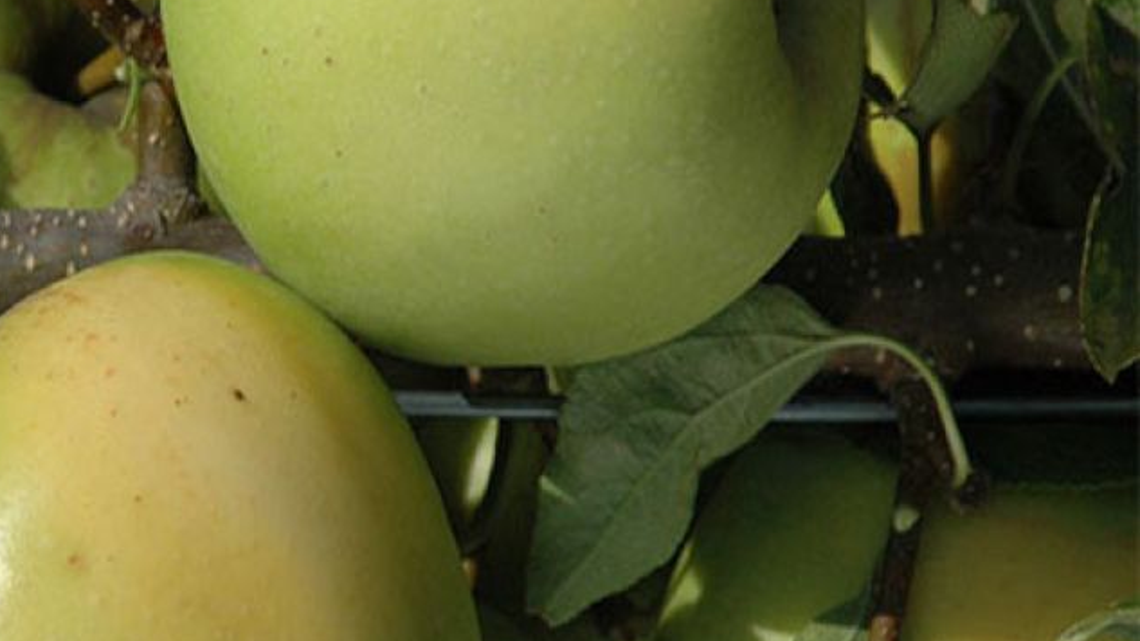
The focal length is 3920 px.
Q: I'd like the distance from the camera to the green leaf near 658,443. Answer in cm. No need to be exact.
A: 42cm
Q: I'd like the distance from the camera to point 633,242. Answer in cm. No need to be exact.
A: 38cm
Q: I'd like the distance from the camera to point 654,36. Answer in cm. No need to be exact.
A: 38cm
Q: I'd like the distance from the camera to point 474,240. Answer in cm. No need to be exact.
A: 38cm
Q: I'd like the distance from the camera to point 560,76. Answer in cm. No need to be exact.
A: 38cm
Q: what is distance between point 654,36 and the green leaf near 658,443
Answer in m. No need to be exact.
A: 0.06m
